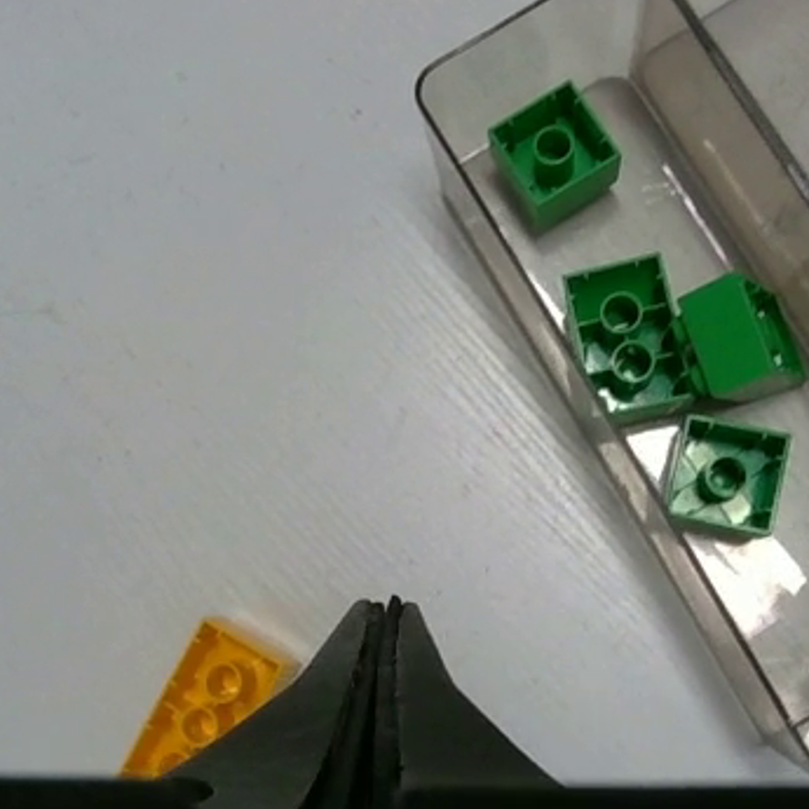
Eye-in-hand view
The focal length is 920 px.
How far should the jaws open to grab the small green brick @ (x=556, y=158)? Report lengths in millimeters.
~36 millimeters
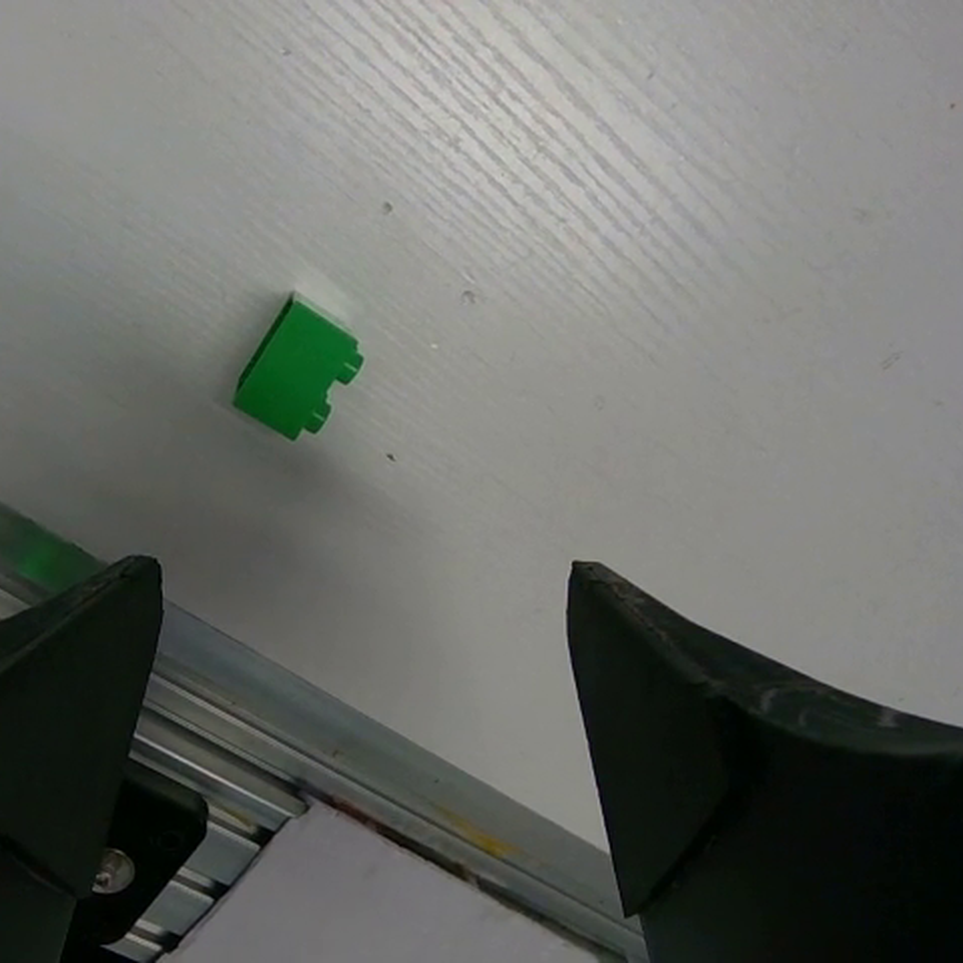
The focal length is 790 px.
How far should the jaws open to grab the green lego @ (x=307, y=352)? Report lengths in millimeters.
~21 millimeters
